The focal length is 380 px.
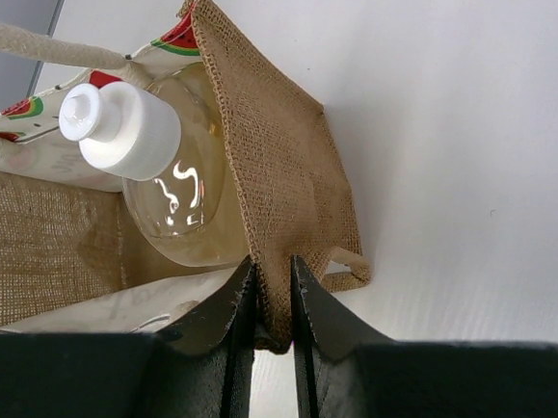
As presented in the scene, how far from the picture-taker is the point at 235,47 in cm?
16.2

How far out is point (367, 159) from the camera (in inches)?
10.50

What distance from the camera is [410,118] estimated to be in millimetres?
258

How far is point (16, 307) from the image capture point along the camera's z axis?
0.243 meters

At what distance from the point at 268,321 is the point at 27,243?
222 mm

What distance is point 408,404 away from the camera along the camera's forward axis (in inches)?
1.20

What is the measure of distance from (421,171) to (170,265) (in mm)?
212

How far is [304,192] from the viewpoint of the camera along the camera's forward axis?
6.78 inches

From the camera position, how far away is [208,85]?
15.4 cm

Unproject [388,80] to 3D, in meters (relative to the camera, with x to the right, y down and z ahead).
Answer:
(0.079, -0.092, 0.269)

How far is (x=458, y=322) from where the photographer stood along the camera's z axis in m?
0.226

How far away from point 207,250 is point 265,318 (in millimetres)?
43

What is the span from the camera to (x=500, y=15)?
0.243 meters

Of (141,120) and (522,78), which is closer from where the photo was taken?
(141,120)

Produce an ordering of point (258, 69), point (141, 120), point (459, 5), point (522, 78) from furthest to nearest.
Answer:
point (459, 5) > point (522, 78) > point (258, 69) > point (141, 120)

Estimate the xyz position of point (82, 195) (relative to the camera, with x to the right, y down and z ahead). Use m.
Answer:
(-0.162, -0.011, 0.311)

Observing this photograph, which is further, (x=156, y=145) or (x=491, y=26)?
(x=491, y=26)

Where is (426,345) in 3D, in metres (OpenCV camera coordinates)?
(0.013, 0.012, 0.034)

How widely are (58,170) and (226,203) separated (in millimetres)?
197

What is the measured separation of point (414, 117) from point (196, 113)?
0.167m

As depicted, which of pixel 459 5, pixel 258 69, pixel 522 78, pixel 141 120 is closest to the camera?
pixel 141 120

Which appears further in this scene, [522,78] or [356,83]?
[356,83]

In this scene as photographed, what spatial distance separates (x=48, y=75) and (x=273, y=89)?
1.286 ft
